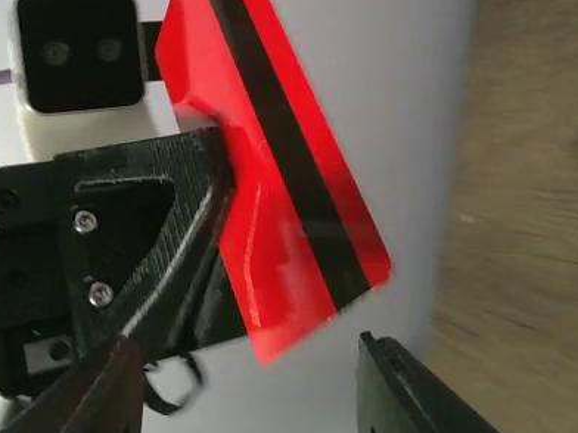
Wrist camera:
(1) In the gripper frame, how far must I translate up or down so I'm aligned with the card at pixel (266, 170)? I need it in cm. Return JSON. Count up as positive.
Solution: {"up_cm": 2}
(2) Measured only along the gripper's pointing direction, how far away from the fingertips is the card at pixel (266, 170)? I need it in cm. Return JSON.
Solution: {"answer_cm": 3}
